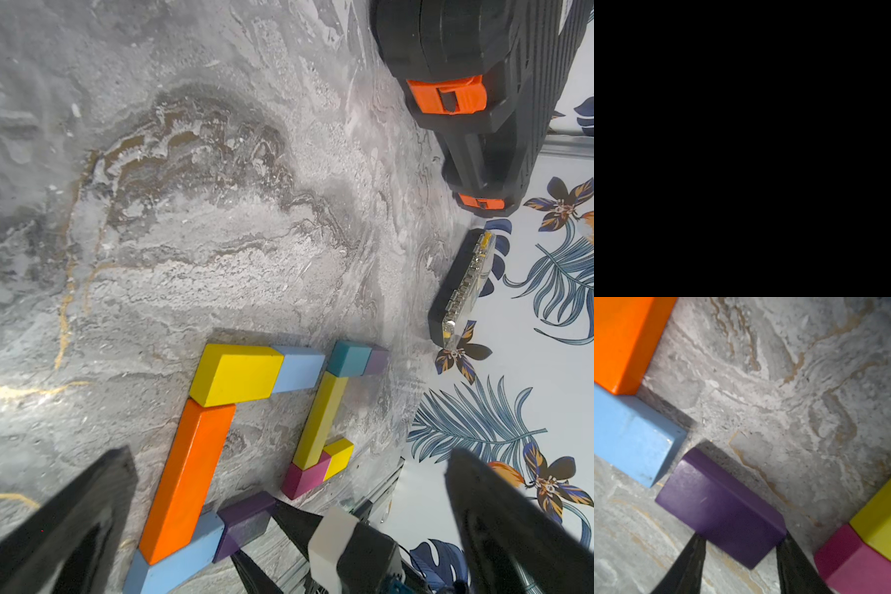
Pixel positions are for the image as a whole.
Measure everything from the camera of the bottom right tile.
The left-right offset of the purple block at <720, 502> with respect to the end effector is 11mm to the left.
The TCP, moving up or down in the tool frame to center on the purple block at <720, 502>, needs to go 29mm up.
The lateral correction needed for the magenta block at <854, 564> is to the right.
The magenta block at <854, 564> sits 80mm from the camera.
